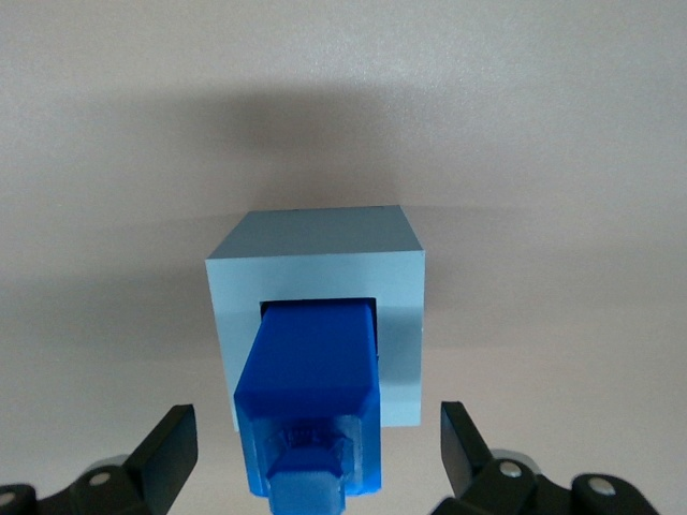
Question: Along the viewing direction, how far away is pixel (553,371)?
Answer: 11.3 inches

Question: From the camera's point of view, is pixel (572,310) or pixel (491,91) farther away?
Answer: Pixel (572,310)

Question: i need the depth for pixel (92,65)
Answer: 8.5 inches

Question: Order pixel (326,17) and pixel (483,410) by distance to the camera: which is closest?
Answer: Pixel (326,17)

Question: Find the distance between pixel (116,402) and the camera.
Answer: 11.4 inches

